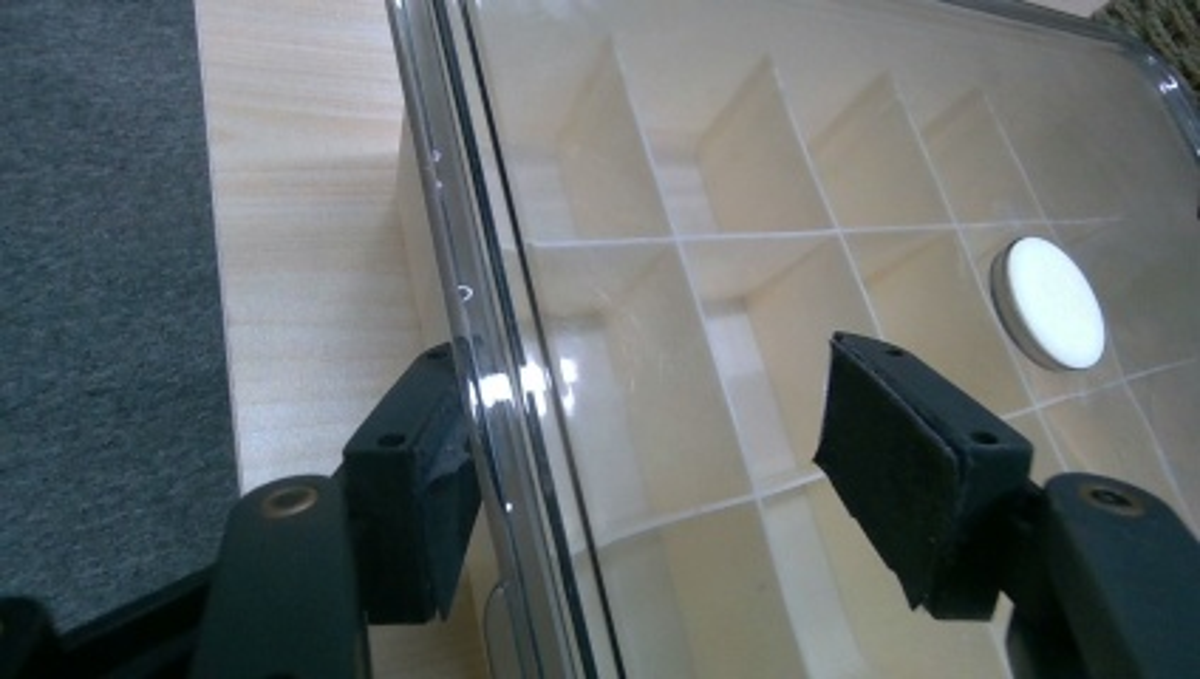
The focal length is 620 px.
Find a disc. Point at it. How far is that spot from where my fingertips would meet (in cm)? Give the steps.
Where the fingertips would meet: at (653, 380), depth ≈ 11.4 cm
Disc: at (1048, 301), depth ≈ 20.9 cm
Ahead = object depth - fingertip depth = 20.9 - 11.4 = 9.5 cm
Right of the fingertips ≈ 14.4 cm
Down from the fingertips ≈ -2.1 cm
Distance = √(ahead² + right² + down²) = √(9.5² + 14.4² + (-2.1)²) = 17.4 cm
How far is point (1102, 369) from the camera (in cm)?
21.5
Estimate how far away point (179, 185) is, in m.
0.76
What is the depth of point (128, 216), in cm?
72.9
